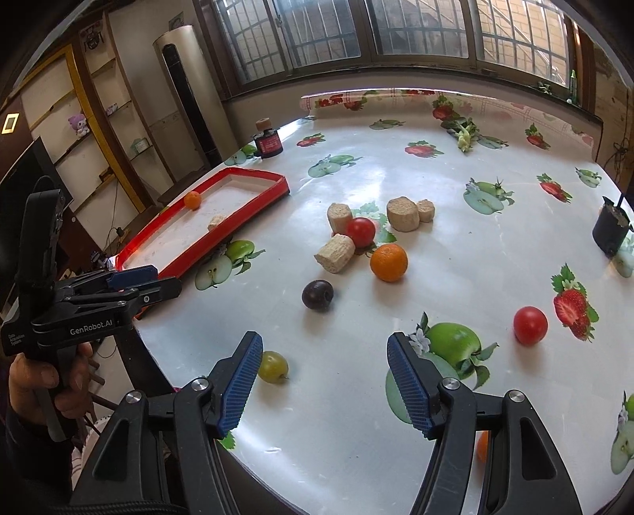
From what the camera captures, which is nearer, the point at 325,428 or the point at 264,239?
the point at 325,428

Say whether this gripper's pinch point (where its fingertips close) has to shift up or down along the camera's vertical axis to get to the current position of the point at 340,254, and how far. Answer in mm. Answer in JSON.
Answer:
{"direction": "up", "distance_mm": 54}

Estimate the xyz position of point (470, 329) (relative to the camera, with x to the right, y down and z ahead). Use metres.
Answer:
(0.124, 0.048, 0.175)

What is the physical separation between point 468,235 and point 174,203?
1.752 ft

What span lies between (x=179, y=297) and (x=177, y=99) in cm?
206.2

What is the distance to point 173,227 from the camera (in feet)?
1.301

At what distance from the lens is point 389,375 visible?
17.0 centimetres

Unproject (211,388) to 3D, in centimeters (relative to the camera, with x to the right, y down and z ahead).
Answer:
(-3.9, 4.0, 7.2)

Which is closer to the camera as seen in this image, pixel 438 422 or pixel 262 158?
pixel 438 422

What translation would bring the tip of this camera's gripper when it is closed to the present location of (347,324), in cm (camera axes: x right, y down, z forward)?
(2.0, 0.8, 7.7)

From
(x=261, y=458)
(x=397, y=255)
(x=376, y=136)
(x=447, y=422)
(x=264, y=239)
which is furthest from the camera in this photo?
(x=376, y=136)

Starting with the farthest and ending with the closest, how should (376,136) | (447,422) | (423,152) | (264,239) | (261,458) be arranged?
(376,136) > (423,152) > (264,239) > (261,458) > (447,422)

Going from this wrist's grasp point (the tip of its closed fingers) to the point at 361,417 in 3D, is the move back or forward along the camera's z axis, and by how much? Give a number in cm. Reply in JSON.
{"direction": "forward", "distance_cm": 2.4}

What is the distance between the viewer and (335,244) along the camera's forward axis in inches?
9.35

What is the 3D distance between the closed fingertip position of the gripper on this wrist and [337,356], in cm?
6.8

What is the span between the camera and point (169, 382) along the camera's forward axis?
18.3cm

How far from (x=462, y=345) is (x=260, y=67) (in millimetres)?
2403

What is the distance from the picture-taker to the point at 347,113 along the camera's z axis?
61.1 cm

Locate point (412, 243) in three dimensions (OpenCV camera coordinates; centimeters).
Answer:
(9.6, -3.2, 25.0)

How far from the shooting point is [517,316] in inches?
6.05

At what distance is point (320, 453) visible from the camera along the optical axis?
0.140 metres

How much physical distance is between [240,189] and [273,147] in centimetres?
15.8

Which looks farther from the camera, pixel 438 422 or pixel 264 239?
pixel 264 239

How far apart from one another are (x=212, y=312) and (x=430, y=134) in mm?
543

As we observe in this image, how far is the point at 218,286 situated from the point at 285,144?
446 millimetres

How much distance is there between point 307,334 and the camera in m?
0.208

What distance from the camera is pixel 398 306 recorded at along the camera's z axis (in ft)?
0.678
